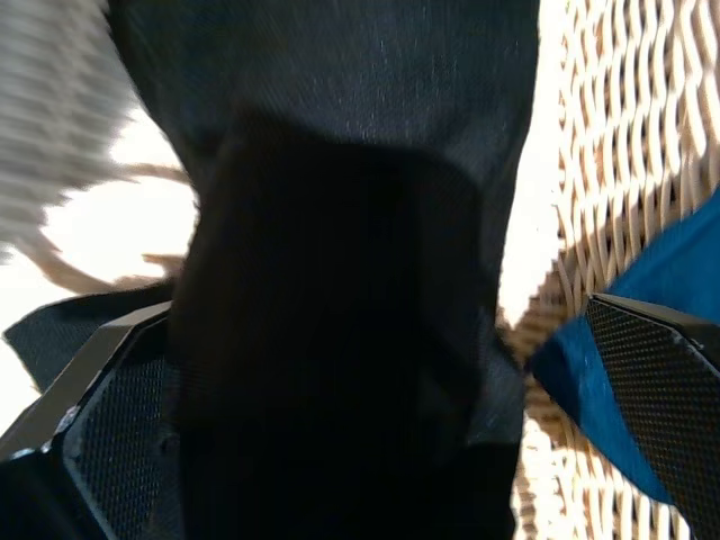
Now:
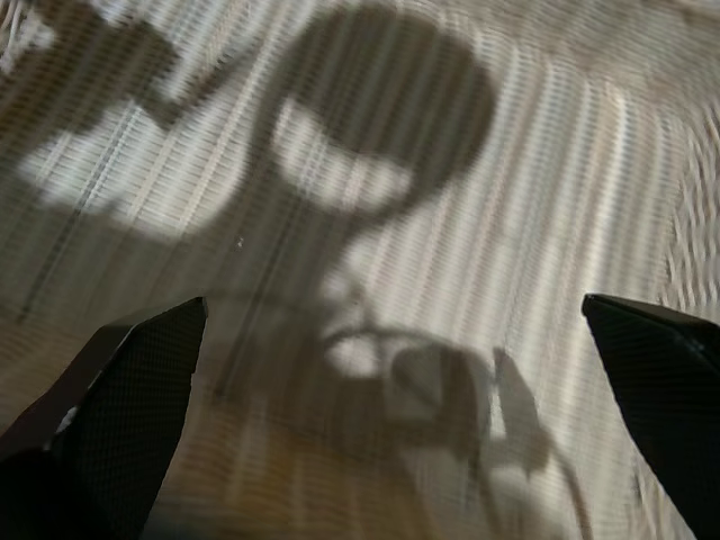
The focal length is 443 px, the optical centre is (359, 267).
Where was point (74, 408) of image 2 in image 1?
on the gripper
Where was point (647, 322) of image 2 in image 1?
on the gripper
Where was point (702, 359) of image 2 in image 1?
on the gripper
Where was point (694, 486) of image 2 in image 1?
on the gripper
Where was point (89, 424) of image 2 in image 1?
on the gripper
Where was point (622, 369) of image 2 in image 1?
on the gripper
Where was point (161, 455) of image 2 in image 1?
on the gripper
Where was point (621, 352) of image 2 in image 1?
on the gripper
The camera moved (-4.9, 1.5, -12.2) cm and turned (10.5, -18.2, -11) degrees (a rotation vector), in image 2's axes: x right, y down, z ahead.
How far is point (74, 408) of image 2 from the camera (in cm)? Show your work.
Same point in image 1: it moves with the camera, so can't triangulate
Depth: about 6.3 cm
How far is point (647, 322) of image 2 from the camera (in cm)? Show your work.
Same point in image 1: it moves with the camera, so can't triangulate
Depth: about 8.1 cm
